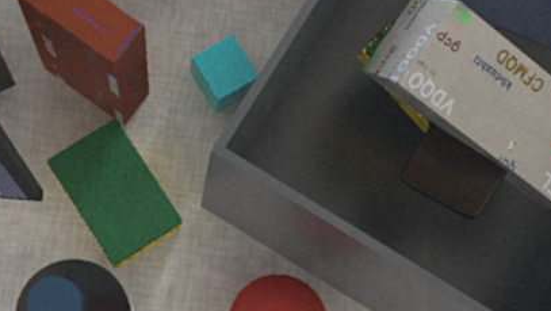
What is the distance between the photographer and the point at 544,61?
78.5cm

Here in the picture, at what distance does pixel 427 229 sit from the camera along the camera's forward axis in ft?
2.980

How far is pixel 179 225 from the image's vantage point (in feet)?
2.825

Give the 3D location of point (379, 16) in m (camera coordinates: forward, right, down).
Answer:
(0.946, 0.093, -0.124)

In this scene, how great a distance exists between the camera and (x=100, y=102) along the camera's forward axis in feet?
2.878

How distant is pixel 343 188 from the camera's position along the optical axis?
2.980 ft

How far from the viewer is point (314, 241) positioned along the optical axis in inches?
29.85

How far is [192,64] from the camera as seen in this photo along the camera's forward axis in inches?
34.82

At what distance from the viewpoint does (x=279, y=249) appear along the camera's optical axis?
0.870 m

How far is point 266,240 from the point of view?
2.839 feet
